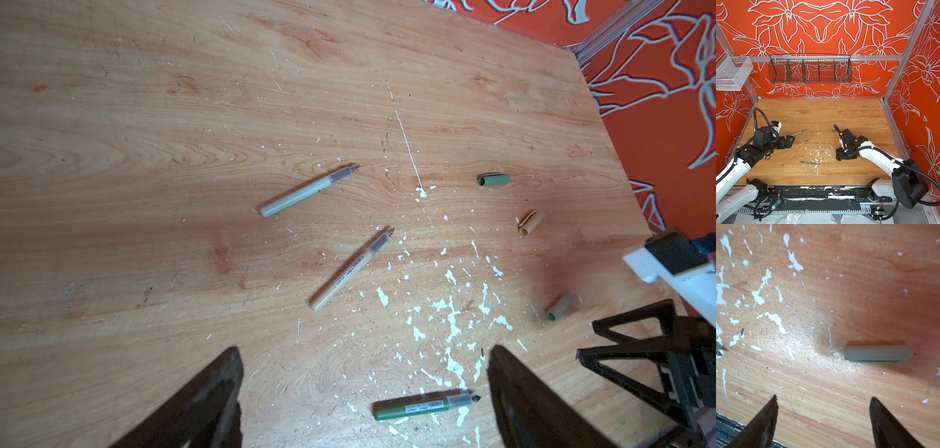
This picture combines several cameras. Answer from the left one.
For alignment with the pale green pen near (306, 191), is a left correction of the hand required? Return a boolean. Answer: True
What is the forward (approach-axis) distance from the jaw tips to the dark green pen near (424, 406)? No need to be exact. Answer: 8 cm
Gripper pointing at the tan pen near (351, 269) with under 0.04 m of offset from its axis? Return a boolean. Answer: False
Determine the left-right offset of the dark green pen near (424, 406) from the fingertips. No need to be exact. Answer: 6 cm to the right
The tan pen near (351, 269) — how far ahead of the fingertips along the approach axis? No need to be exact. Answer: 15 cm
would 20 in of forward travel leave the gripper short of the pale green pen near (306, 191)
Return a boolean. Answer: False
